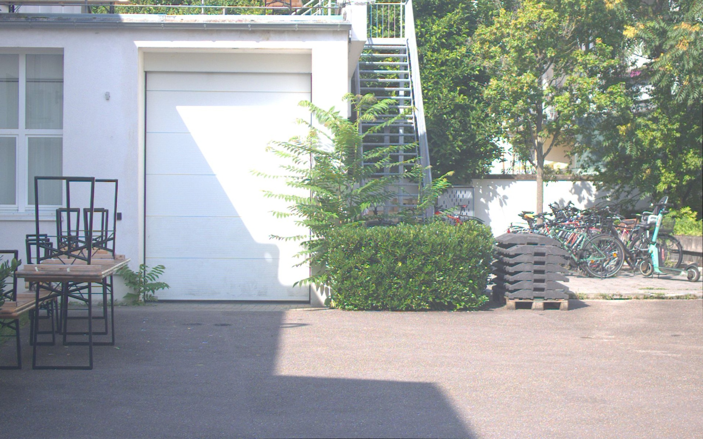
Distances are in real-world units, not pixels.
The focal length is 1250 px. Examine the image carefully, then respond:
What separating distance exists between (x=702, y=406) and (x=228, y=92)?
35.4ft

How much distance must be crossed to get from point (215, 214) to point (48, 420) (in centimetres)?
1058

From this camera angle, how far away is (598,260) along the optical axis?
20304 mm

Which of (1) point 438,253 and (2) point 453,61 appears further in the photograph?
(2) point 453,61

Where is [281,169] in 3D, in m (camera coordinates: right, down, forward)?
(-1.01, -0.67, 18.47)

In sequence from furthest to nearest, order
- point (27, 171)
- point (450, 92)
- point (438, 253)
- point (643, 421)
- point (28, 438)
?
point (450, 92), point (27, 171), point (438, 253), point (643, 421), point (28, 438)

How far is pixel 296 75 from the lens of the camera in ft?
60.6

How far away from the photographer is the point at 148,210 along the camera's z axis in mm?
17740

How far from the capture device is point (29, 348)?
11585 mm

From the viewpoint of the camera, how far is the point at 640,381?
10.2m

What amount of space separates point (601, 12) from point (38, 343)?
15.3 m

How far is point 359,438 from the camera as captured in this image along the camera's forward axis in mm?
7614

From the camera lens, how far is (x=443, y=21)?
2918 cm

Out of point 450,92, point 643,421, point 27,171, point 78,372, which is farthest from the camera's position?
point 450,92

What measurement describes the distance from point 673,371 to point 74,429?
5.55 metres

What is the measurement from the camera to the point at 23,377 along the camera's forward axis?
9844 mm

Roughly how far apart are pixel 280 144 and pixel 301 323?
4580mm

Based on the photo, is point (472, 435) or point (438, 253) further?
point (438, 253)

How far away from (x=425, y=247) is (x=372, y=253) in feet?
2.18

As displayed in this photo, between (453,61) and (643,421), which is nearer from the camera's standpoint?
(643,421)

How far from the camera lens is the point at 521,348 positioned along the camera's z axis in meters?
12.6

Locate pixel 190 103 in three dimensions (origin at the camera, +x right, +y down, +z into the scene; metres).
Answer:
(-2.34, -1.63, 18.44)

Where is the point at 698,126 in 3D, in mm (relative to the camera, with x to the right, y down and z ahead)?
(7270, -1838, 26086)
